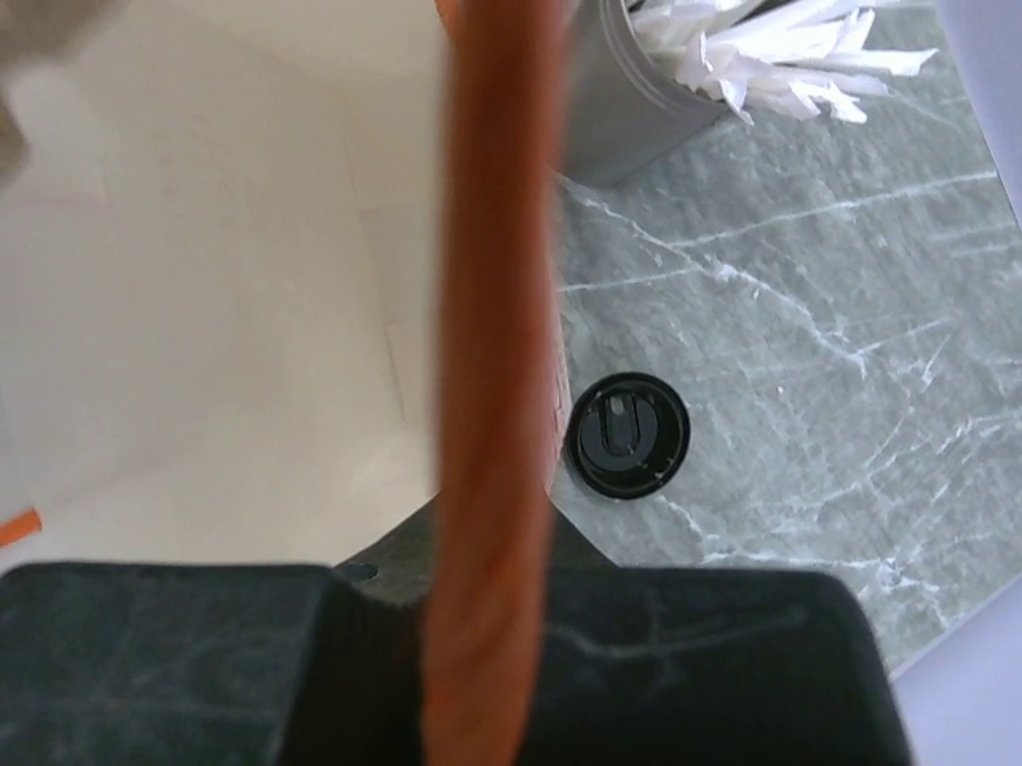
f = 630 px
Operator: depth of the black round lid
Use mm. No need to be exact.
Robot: 451 millimetres
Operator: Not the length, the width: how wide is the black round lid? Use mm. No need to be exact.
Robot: 87 millimetres
